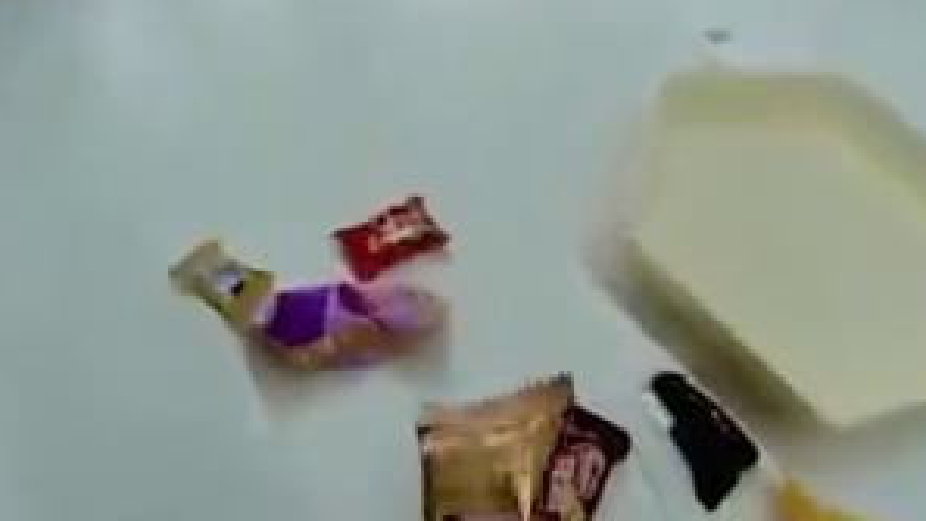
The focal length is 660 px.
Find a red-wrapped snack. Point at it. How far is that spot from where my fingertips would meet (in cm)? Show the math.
Where the fingertips would meet: at (535, 514), depth ~ 12.8 cm
Red-wrapped snack: at (400, 229), depth ~ 27.6 cm
Ahead = object depth - fingertip depth = 27.6 - 12.8 = 14.8 cm
Right of the fingertips ~ -4.5 cm
Down from the fingertips ~ -6.2 cm
Straight-line distance = sqrt(ahead**2 + right**2 + down**2) = sqrt(14.8**2 + (-4.5)**2 + (-6.2)**2) = 16.7 cm
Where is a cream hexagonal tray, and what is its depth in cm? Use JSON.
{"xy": [796, 219], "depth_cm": 29.1}
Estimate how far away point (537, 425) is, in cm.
14.3
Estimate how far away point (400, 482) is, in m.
0.215
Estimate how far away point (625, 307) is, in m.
0.264
